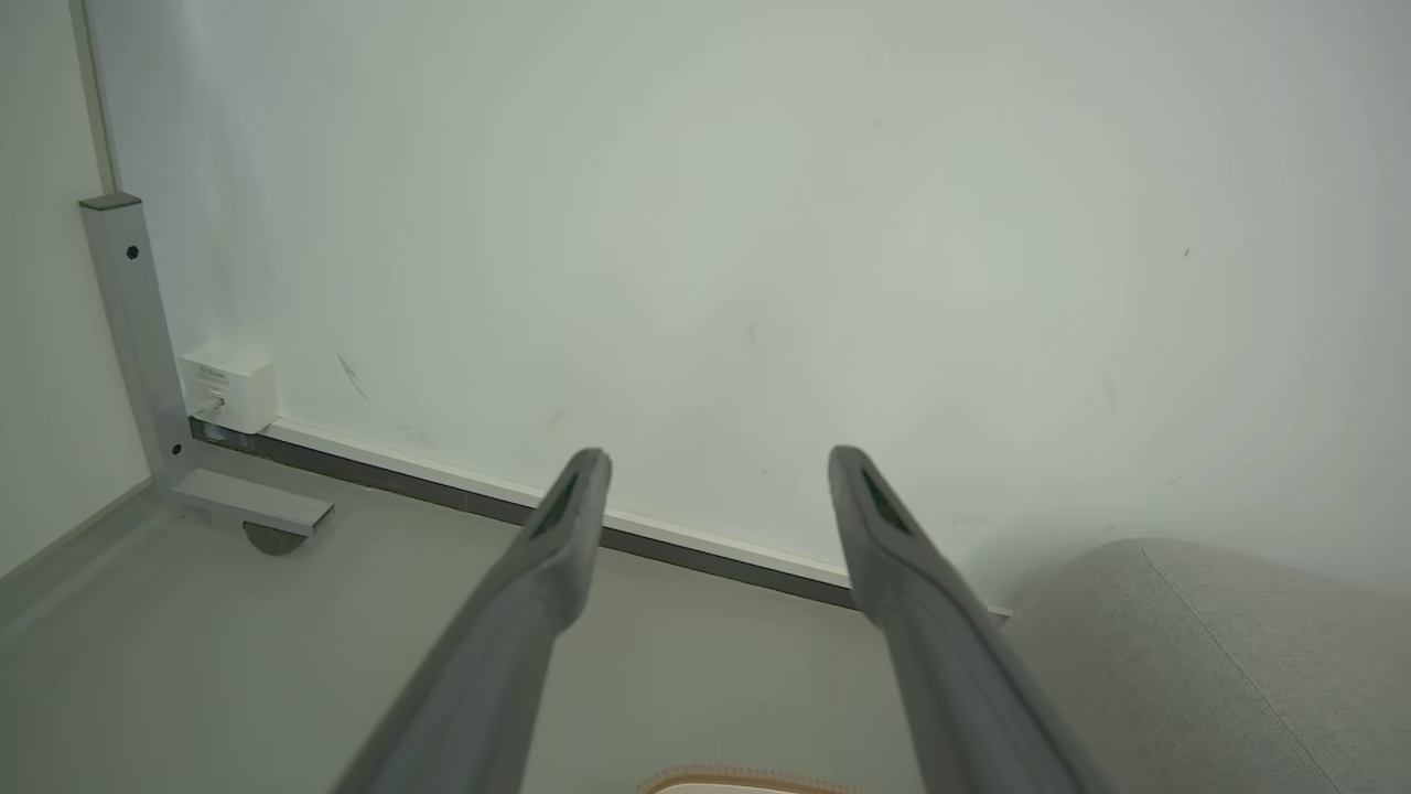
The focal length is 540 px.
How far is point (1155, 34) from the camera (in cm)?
45.5
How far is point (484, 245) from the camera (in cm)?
58.6
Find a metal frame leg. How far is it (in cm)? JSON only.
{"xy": [133, 320], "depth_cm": 48.3}
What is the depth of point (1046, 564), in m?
0.757
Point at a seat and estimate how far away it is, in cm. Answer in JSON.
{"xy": [1213, 641], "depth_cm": 45.3}
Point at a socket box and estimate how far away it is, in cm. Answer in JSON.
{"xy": [227, 387], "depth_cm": 64.1}
